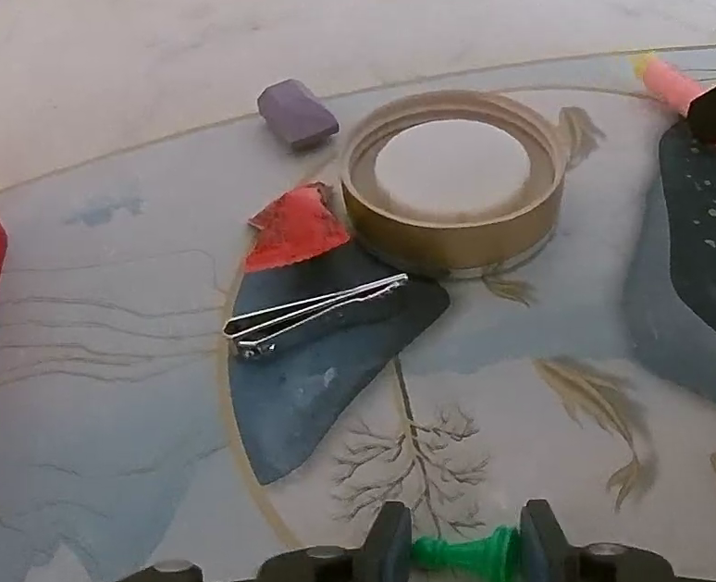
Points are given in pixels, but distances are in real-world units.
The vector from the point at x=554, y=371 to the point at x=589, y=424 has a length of 20mm.
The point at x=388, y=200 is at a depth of 220mm.
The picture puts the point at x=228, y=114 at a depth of 303mm.
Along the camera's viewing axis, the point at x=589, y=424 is 180mm out.
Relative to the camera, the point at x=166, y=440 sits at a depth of 194mm.
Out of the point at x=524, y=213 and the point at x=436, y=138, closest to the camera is the point at x=524, y=213.
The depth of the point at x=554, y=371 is 193mm.
